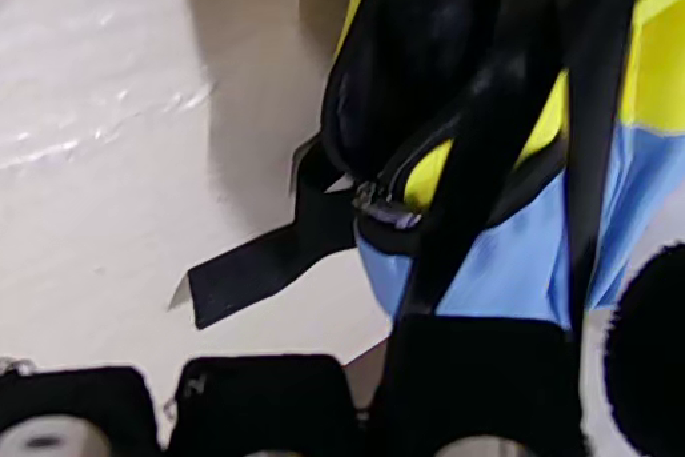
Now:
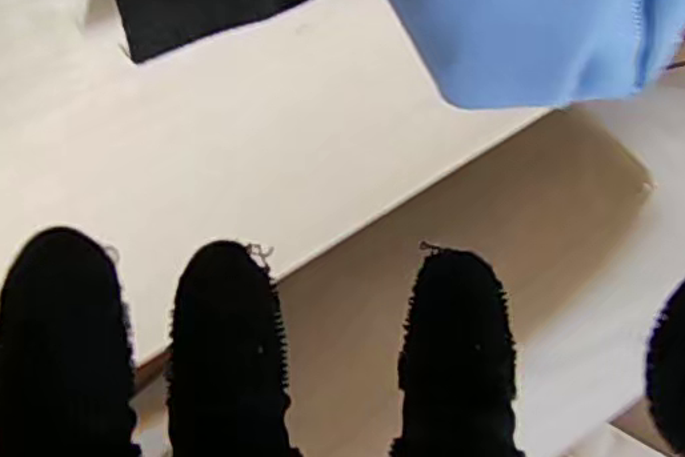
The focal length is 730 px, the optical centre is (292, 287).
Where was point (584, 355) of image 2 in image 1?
out of view
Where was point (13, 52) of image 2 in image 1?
out of view
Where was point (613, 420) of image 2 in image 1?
out of view
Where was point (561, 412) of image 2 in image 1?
out of view
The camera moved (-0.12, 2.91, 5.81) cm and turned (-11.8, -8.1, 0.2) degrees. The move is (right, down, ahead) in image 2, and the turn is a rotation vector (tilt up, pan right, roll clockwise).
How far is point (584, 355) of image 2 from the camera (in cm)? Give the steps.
Match in image 1: out of view, so can't triangulate
Depth by eye: about 42.8 cm
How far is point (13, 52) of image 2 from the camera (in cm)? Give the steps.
Match in image 1: out of view, so can't triangulate
Depth by eye: about 16.8 cm
